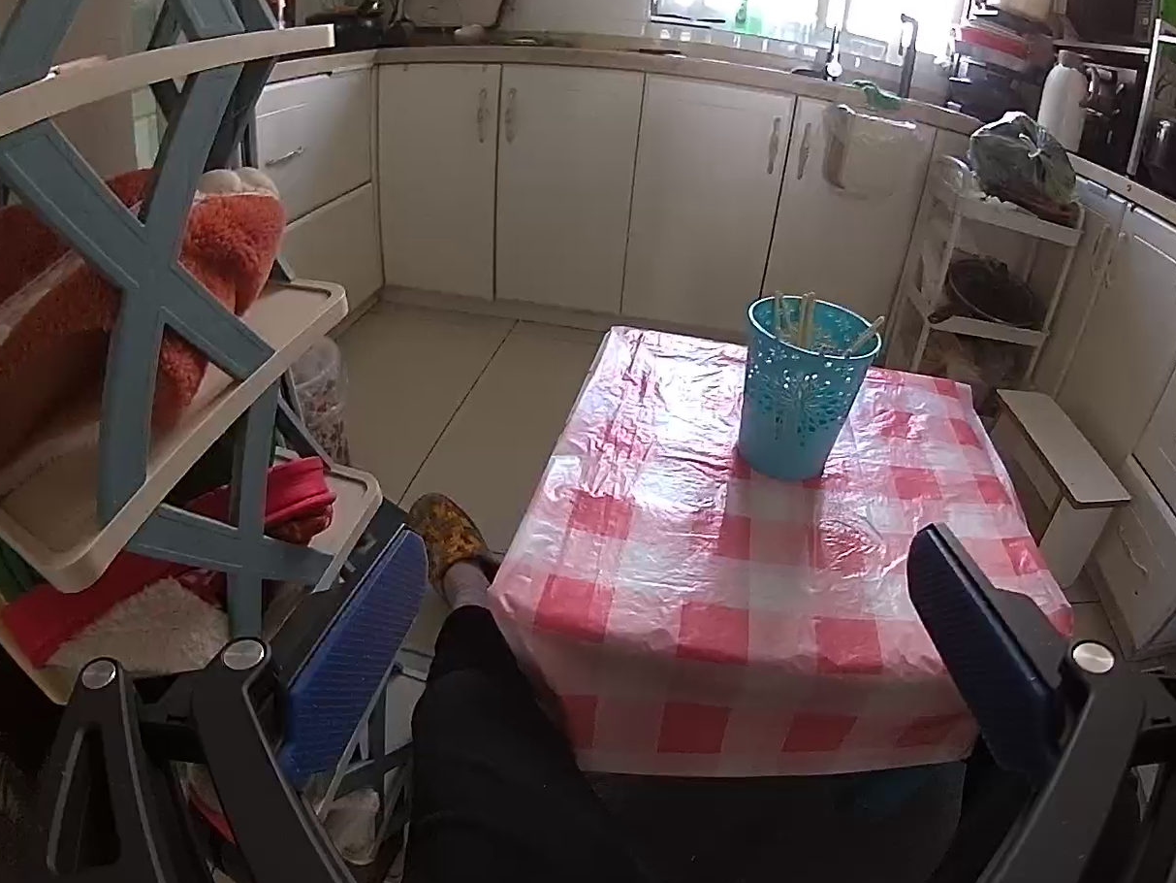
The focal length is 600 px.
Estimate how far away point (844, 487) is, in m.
0.607
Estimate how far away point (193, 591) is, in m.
0.224
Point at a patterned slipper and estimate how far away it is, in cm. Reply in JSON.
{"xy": [438, 520], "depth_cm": 88.9}
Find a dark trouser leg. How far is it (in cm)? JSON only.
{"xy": [503, 823], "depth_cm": 28.6}
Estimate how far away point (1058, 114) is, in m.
1.262
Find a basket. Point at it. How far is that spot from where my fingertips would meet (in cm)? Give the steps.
Where the fingertips would meet: at (662, 515), depth ≈ 13.1 cm
Basket: at (800, 393), depth ≈ 55.0 cm
Ahead = object depth - fingertip depth = 55.0 - 13.1 = 41.9 cm
Right of the fingertips ≈ 12.8 cm
Down from the fingertips ≈ -0.4 cm
Total distance = sqrt(ahead^2 + right^2 + down^2) = sqrt(41.9^2 + 12.8^2 + (-0.4)^2) = 43.8 cm
